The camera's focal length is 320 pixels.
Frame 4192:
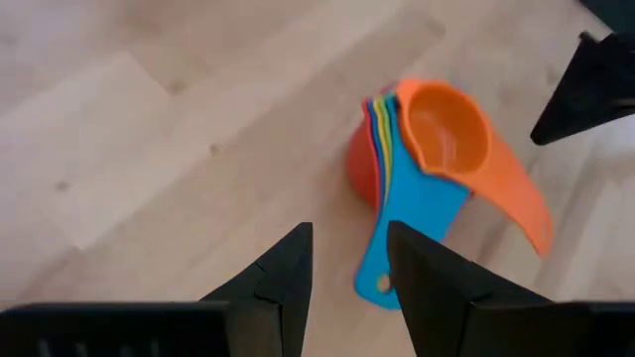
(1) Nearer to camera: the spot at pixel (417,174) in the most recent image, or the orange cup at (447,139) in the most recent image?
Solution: Closer: the spot at pixel (417,174) in the most recent image
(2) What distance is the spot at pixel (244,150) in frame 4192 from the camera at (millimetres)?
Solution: Around 218 millimetres.
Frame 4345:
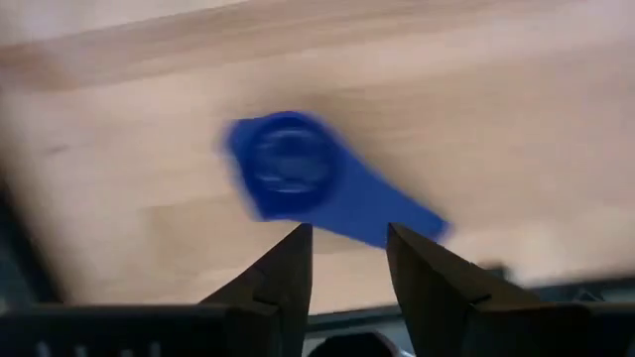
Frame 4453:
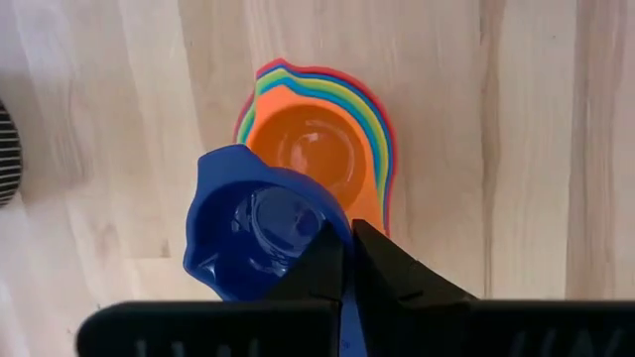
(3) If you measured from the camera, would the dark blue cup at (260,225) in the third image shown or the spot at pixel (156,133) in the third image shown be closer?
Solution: The dark blue cup at (260,225) in the third image shown is closer.
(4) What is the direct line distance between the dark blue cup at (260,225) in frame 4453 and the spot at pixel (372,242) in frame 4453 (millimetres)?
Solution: Around 42 millimetres.
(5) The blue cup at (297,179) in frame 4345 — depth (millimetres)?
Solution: Looks like 155 millimetres.
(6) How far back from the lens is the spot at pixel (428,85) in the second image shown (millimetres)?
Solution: The spot at pixel (428,85) in the second image shown sits about 163 millimetres away.
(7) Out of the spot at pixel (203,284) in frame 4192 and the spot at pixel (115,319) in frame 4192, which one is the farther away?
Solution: Farther: the spot at pixel (203,284) in frame 4192
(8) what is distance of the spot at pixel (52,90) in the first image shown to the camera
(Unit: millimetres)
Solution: The camera is 194 millimetres from the spot at pixel (52,90) in the first image shown.
